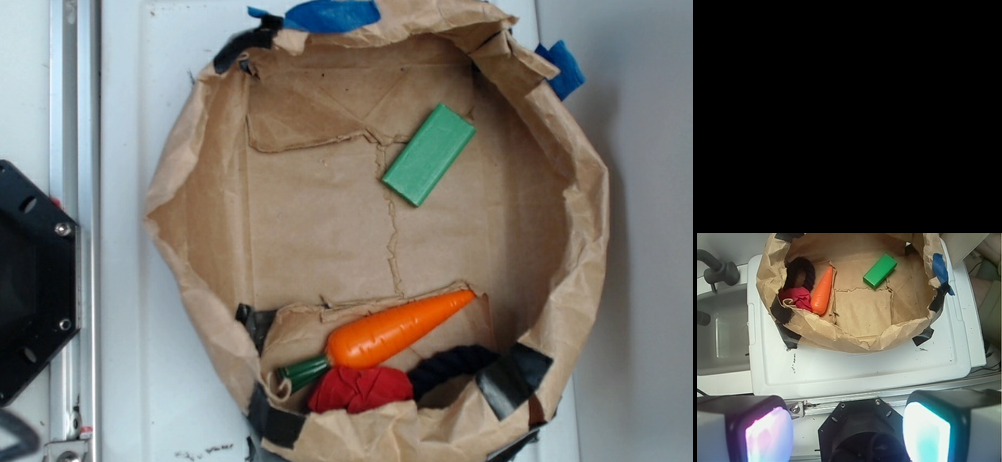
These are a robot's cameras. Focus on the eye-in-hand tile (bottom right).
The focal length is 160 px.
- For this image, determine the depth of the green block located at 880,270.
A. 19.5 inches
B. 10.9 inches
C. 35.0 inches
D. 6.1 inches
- B.
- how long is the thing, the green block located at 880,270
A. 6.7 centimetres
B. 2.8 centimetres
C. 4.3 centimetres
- A.
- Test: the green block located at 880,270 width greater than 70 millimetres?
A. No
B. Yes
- A.
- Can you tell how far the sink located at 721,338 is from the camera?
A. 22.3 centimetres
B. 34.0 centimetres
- B.
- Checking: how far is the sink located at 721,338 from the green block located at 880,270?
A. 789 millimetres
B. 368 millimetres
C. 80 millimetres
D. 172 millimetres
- B.
